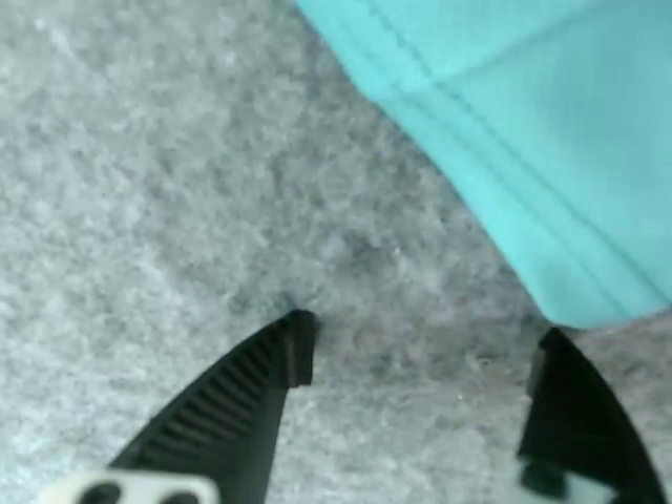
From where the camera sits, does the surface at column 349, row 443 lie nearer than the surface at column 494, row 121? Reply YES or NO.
NO.
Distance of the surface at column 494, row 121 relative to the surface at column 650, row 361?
8.4 centimetres.
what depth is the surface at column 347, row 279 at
11.4 centimetres.
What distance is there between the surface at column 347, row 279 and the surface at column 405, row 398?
4.8 centimetres.
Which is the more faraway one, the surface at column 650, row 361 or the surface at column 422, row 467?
The surface at column 422, row 467.
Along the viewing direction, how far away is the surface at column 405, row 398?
13.9 centimetres.
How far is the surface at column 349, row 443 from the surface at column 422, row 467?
2.9 centimetres.
